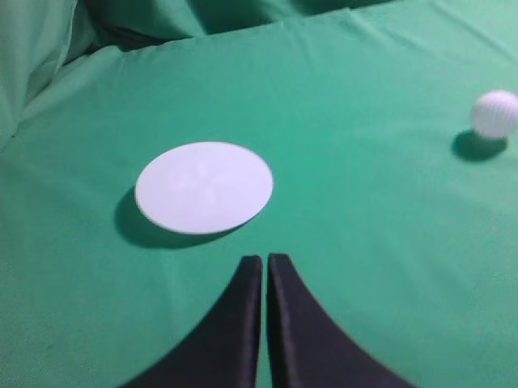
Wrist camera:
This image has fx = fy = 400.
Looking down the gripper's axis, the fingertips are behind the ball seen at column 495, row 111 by 0.23 m.
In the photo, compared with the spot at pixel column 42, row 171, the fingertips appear lower.
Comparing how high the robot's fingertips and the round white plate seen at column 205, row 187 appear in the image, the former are lower.
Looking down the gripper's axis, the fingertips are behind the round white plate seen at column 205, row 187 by 0.22 m.
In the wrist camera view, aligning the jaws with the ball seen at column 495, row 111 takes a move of 0.19 m to the right and 0.01 m up.
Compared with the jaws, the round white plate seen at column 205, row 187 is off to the left.
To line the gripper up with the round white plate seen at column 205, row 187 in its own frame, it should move 0.05 m to the left and 0.06 m down.
